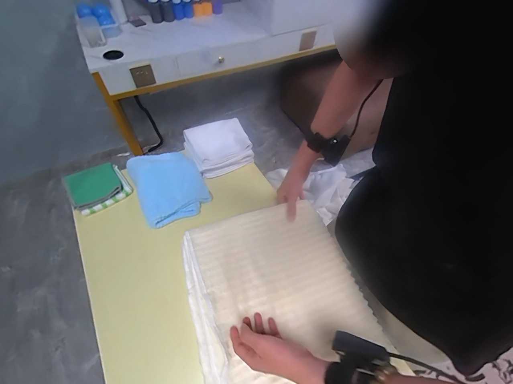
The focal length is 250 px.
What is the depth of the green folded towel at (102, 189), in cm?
67.0
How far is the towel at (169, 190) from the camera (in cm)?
68.6
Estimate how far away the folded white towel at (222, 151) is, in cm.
75.3
